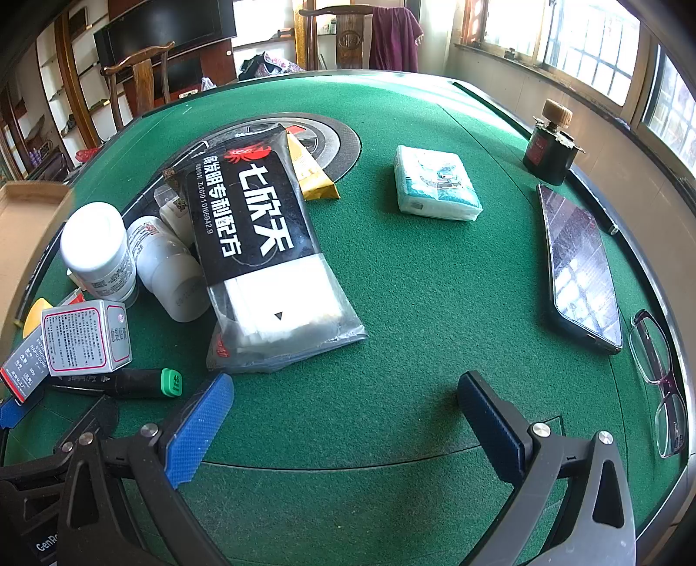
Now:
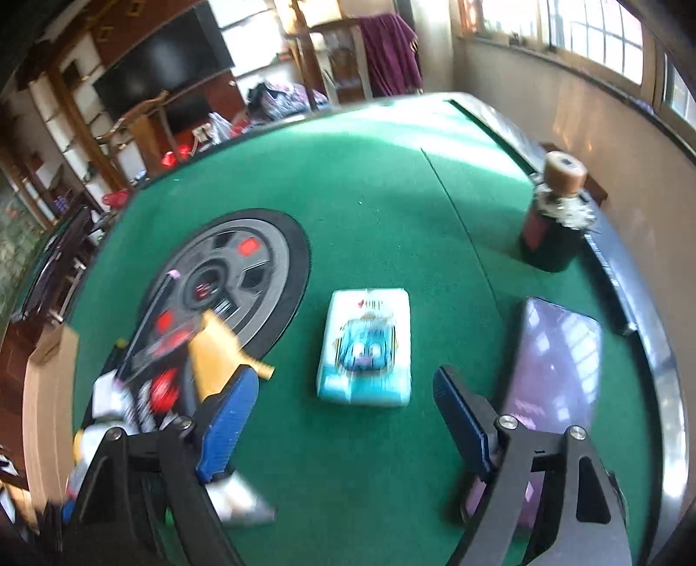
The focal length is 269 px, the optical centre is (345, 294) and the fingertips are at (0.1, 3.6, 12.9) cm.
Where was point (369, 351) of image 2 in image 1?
[442, 177]
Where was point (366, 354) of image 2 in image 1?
[440, 178]
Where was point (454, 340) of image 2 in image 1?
[496, 197]
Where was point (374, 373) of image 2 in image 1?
[451, 187]
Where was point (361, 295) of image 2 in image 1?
[422, 150]
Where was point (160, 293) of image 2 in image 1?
[181, 160]
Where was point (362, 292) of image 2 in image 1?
[422, 149]
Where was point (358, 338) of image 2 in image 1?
[430, 169]
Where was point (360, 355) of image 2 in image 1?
[435, 177]
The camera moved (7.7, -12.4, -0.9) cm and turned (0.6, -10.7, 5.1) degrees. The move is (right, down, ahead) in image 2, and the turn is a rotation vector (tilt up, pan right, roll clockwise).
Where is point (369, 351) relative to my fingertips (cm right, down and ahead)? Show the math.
Same point in image 1: (442, 177)
Lens distortion: too large to triangulate
Depth by eye: about 16.4 cm
Right of the camera = (x - centre x) * depth / focal length = (369 - 345) * 16.4 / 269 = 1.5 cm
Down from the camera = (y - centre y) * depth / focal length = (351 - 294) * 16.4 / 269 = 3.5 cm
Offset = (right, down, depth) - fingertips = (1.5, 3.5, 16.4) - (0.1, 3.6, 12.9) = (1.4, -0.1, 3.5) cm
Between the fingers? no
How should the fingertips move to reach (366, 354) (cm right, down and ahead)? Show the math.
Same point in image 1: (440, 178)
Lens distortion: too large to triangulate
Depth by eye: about 16.3 cm
Right of the camera = (x - centre x) * depth / focal length = (366 - 345) * 16.3 / 269 = 1.3 cm
Down from the camera = (y - centre y) * depth / focal length = (354 - 294) * 16.3 / 269 = 3.6 cm
Offset = (right, down, depth) - fingertips = (1.3, 3.6, 16.3) - (0.1, 3.6, 12.9) = (1.2, 0.0, 3.4) cm
Between the fingers? no
